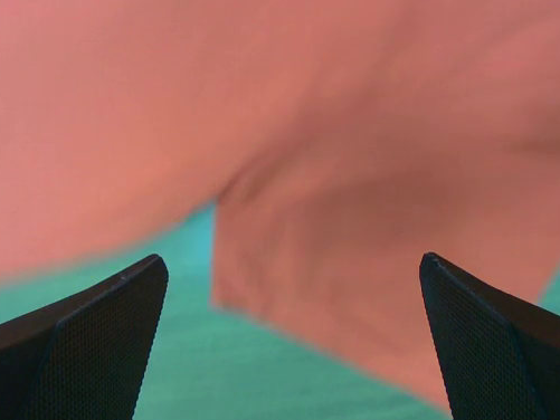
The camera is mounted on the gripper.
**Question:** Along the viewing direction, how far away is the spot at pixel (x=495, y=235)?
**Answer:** 19.8 cm.

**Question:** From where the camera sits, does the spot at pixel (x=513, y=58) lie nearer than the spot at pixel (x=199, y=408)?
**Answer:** Yes.

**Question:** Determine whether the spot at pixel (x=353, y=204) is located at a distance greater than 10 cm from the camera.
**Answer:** Yes.

